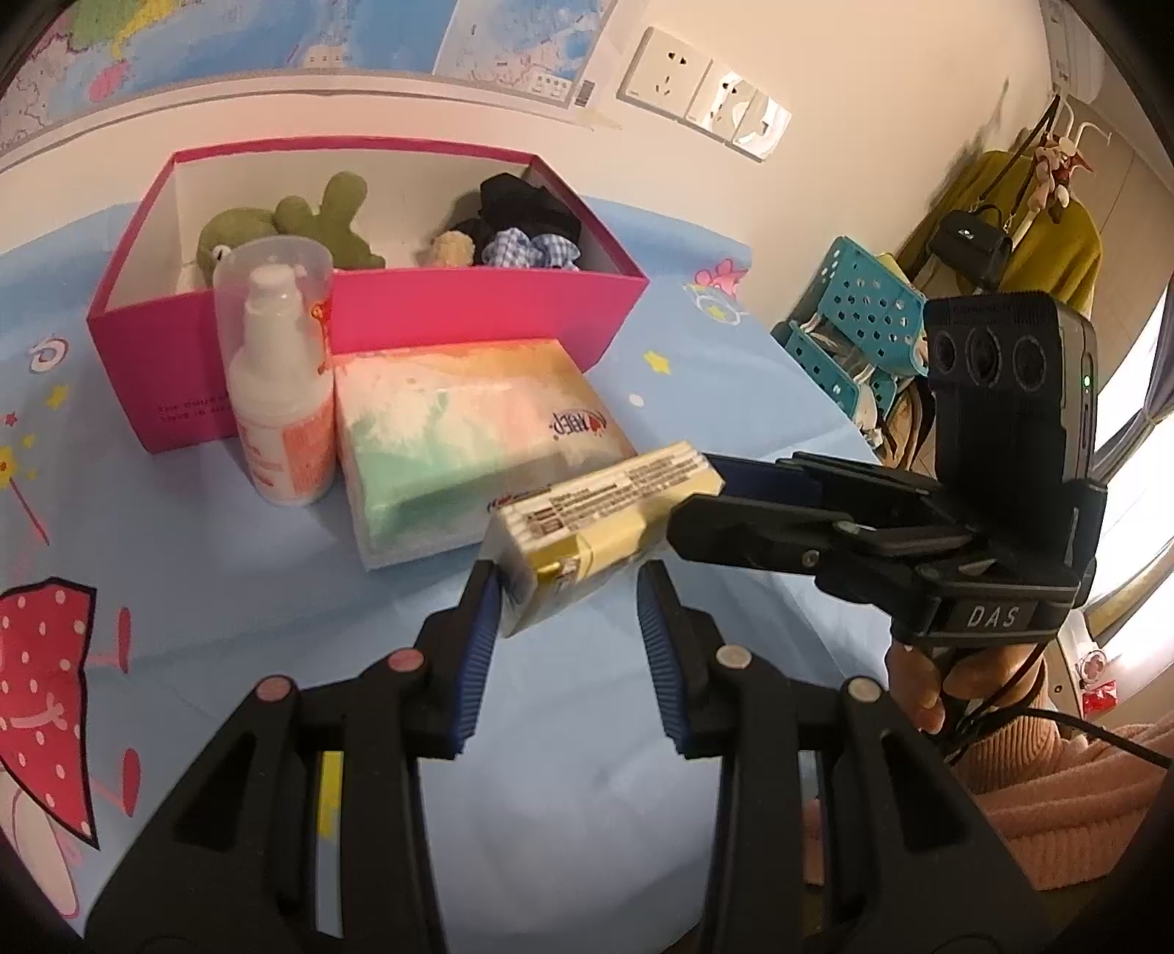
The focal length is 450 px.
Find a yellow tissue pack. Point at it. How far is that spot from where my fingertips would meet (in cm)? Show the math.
Where the fingertips would meet: at (568, 579), depth ~ 13.1 cm
Yellow tissue pack: at (588, 529), depth ~ 11.6 cm
Forward = object depth - fingertip depth = 11.6 - 13.1 = -1.5 cm
Right of the fingertips ~ 0.5 cm
Down from the fingertips ~ -1.7 cm
Distance = sqrt(forward**2 + right**2 + down**2) = sqrt((-1.5)**2 + 0.5**2 + (-1.7)**2) = 2.3 cm
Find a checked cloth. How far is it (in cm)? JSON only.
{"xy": [536, 250], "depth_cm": 25.6}
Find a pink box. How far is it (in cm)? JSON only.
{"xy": [485, 309], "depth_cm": 20.5}
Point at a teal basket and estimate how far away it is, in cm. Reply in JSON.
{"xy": [852, 316], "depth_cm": 70.9}
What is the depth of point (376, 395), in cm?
16.9
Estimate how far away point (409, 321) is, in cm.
18.8
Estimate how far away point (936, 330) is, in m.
0.139
